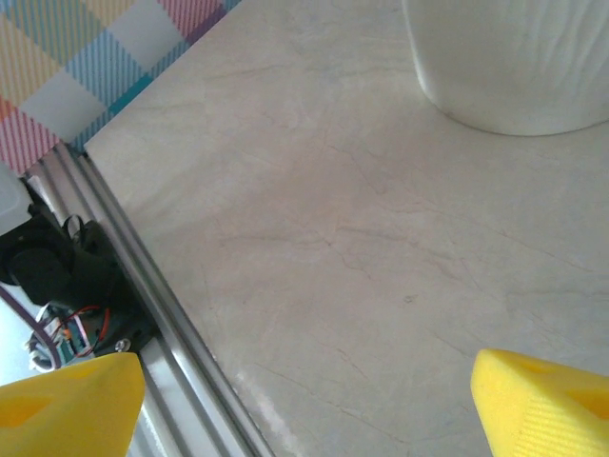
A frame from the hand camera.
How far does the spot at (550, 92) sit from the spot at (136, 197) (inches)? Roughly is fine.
Around 18 in.

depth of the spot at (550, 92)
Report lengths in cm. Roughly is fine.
27 cm or so.

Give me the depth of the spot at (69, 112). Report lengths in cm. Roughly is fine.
I'd say 59 cm.

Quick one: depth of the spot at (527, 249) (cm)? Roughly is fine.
Around 29 cm.

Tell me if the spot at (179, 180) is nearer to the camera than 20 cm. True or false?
False.

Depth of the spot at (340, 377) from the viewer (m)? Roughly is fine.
Estimated at 0.30 m.

